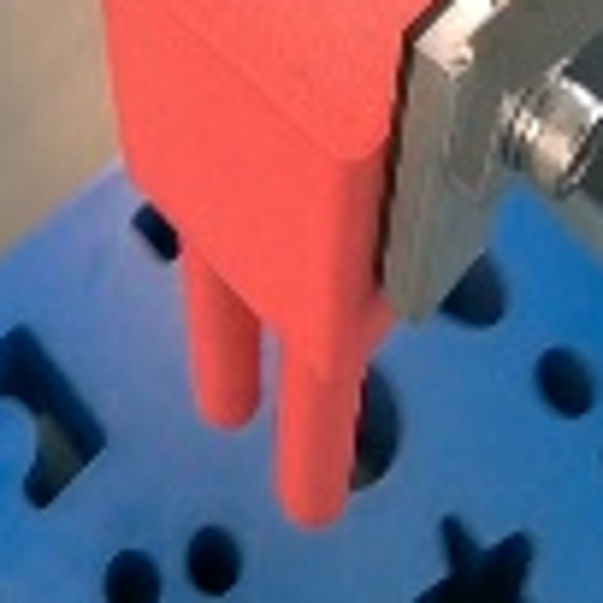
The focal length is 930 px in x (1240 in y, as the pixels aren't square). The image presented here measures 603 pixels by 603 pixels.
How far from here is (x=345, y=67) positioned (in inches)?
4.77

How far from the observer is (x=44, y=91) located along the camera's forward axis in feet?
1.45

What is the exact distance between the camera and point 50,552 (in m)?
0.29

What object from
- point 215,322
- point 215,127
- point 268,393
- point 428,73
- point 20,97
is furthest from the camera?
point 20,97

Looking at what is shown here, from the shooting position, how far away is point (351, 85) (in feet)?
0.39

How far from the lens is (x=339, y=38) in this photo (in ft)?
0.40

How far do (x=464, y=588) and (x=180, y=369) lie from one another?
0.378ft

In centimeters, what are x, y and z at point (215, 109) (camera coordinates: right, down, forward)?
(-1.2, -2.1, 13.1)

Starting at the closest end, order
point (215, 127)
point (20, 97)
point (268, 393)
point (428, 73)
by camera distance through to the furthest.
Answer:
point (428, 73), point (215, 127), point (268, 393), point (20, 97)

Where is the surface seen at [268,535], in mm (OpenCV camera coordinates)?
(-11, 57, 303)

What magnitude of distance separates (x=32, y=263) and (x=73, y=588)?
9.9 centimetres

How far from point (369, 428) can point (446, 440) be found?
0.147 feet

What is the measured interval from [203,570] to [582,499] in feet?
0.42

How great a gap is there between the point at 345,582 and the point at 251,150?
188mm

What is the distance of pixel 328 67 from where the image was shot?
0.12 meters

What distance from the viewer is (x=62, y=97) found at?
1.449 feet

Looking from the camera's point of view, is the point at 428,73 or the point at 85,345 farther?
the point at 85,345

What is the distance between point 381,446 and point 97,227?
126 mm

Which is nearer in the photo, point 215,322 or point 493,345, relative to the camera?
point 215,322

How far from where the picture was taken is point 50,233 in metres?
0.35

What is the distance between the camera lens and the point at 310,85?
12.1cm

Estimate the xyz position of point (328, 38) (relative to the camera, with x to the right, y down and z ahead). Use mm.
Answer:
(3, -26, 123)

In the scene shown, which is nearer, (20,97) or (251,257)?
(251,257)
